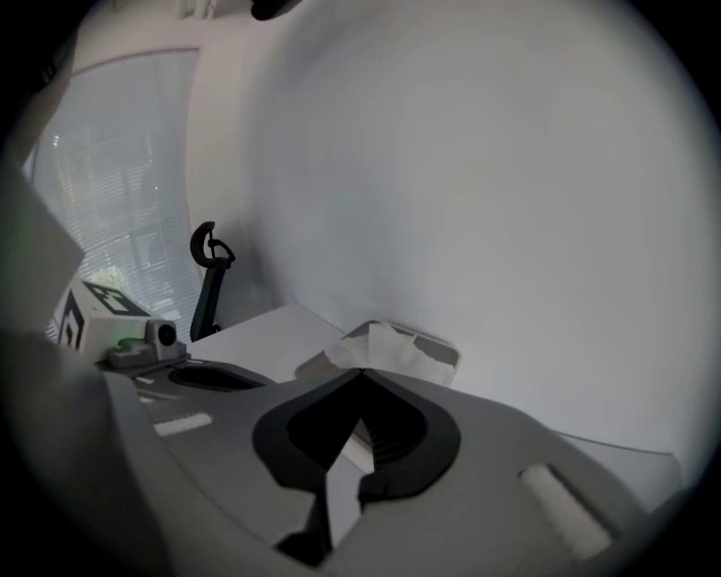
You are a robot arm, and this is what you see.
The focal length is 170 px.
The spot at pixel (328,239) is at a depth of 282 mm.
The estimated depth of the spot at pixel (285,184) from the camera is 329 mm.
The spot at pixel (264,405) lies at roughly 60 mm from the camera.
The real-world distance between the spot at pixel (321,142) and the spot at pixel (373,224) is approximately 165 mm.
The spot at pixel (220,201) appears at a camera distance of 739 mm.
From the viewpoint of this photo, the spot at pixel (321,142) is 213 mm away.
Going straight from the spot at pixel (283,209) to the spot at pixel (220,201) covers 771 mm.
